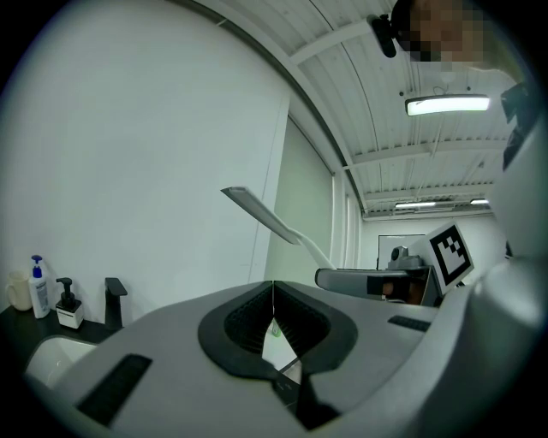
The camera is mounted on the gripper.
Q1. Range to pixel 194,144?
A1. 0.429 metres

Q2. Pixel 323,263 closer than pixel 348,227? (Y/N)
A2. Y

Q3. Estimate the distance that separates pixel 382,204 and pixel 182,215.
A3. 4.928 metres

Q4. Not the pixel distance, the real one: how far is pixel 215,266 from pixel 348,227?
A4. 3.014 metres

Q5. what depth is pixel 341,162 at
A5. 2.135 metres

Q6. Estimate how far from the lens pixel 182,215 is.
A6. 0.399 metres

